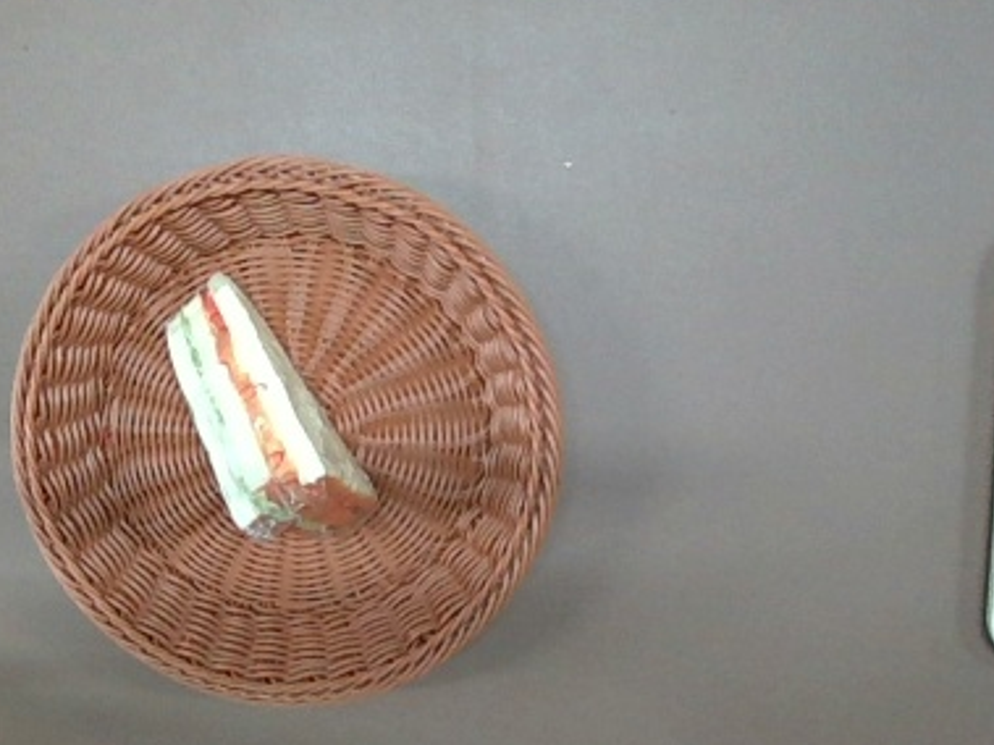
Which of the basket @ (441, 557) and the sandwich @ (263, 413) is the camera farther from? the basket
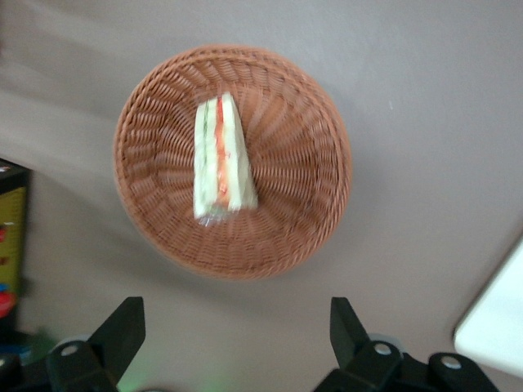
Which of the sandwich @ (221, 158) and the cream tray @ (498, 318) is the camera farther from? the cream tray
